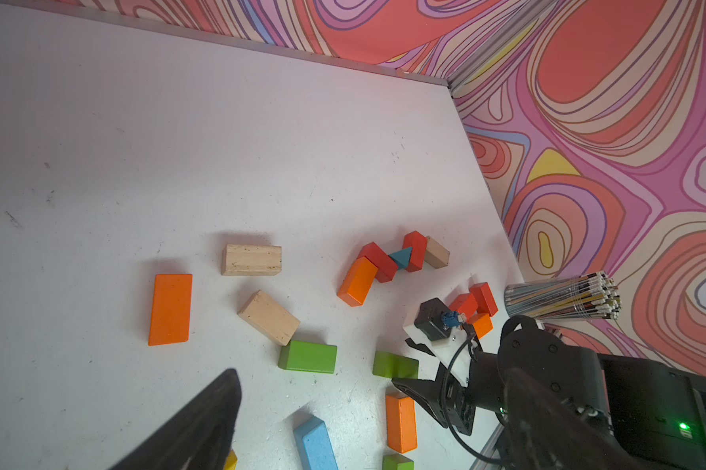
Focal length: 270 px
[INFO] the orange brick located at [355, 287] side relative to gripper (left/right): Left.
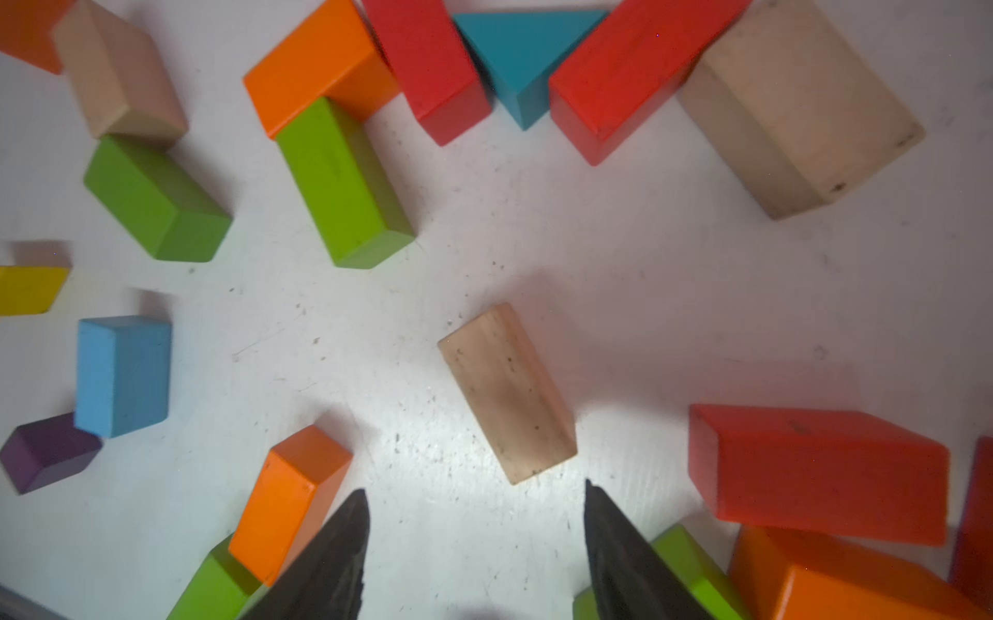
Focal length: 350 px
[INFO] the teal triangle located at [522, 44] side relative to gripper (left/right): Right.
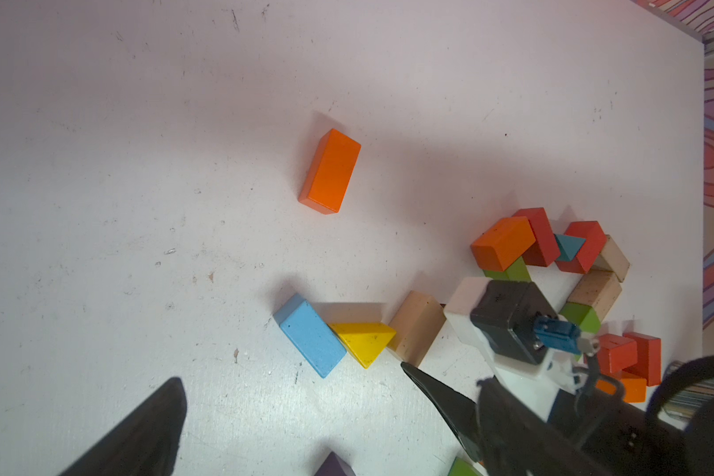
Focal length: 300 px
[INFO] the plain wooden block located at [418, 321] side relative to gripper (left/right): Right.
